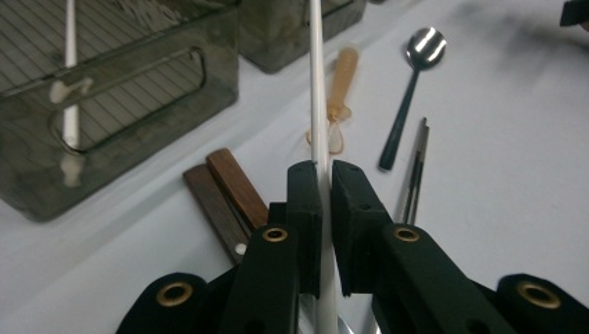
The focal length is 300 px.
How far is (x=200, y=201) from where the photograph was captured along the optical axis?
0.17 m

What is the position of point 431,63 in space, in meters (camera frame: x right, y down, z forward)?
(0.131, -0.099, 0.286)

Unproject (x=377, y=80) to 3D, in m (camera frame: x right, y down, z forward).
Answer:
(0.075, -0.079, 0.274)

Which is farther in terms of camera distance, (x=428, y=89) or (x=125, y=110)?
(x=428, y=89)

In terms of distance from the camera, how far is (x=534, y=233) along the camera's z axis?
0.20 m

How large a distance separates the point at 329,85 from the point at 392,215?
124mm

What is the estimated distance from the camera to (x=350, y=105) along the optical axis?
0.25 m

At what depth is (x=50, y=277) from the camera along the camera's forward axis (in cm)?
14.7

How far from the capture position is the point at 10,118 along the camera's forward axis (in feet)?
0.39

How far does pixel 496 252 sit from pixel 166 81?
0.851ft

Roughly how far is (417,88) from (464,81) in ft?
0.18

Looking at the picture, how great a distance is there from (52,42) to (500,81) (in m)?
0.41

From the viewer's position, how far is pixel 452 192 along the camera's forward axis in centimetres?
20.8

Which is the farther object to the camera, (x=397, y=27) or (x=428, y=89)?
(x=397, y=27)

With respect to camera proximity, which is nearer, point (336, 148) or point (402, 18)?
point (336, 148)

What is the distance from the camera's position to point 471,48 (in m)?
0.33

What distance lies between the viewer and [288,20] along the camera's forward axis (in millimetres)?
228

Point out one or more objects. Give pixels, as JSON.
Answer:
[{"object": "stick", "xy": [317, 105]}]
